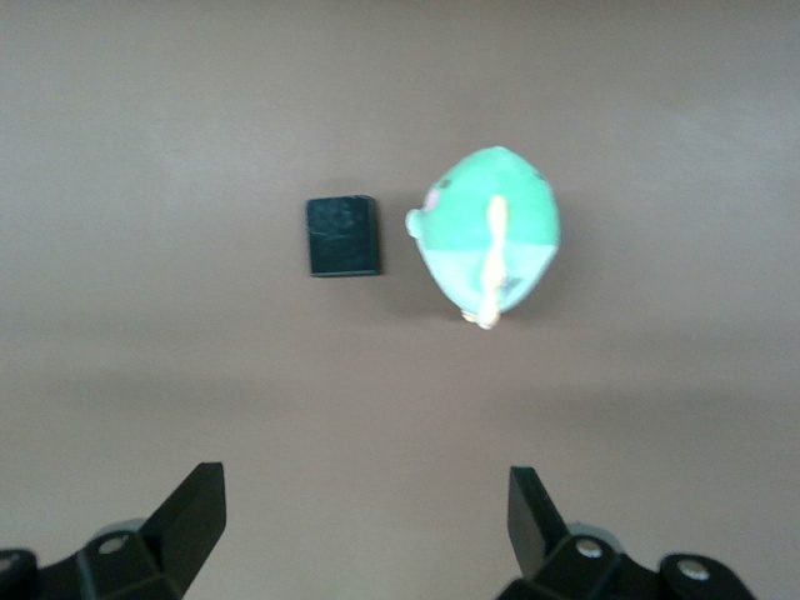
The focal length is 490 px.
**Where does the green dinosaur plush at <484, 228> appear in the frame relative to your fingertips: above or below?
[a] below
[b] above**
b

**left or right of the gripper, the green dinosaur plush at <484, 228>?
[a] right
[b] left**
a

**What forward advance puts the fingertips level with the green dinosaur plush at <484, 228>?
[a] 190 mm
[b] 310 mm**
a

